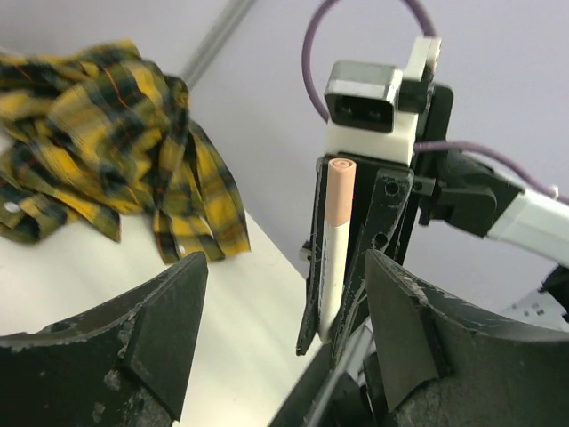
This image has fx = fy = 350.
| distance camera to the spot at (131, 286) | 43cm. |
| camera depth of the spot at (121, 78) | 46cm. |
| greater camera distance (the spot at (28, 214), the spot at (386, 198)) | The spot at (28, 214). |
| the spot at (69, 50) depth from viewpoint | 64cm. |
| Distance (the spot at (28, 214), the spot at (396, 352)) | 40cm. |
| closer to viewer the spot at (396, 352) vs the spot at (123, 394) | The spot at (123, 394). |
